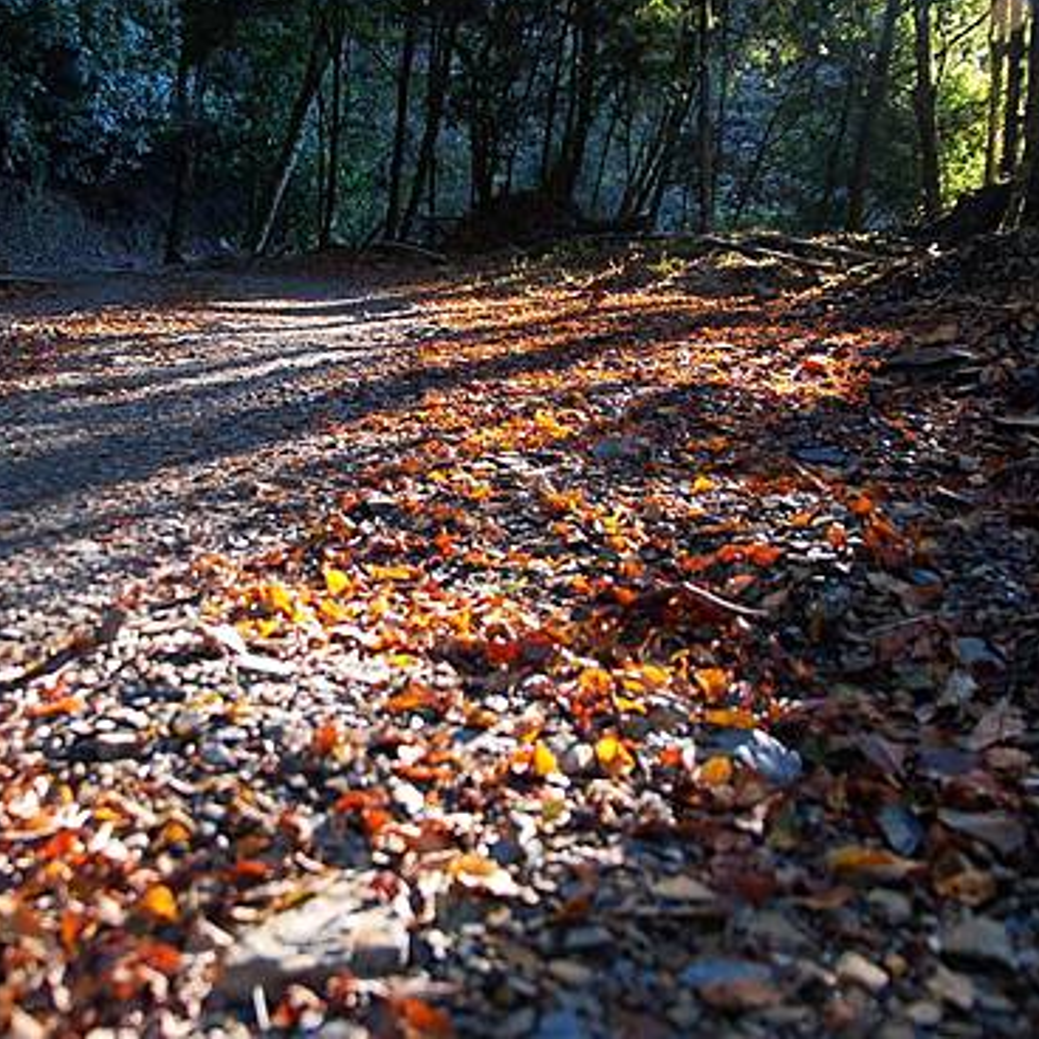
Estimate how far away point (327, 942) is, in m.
1.606
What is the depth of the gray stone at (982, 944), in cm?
166.1
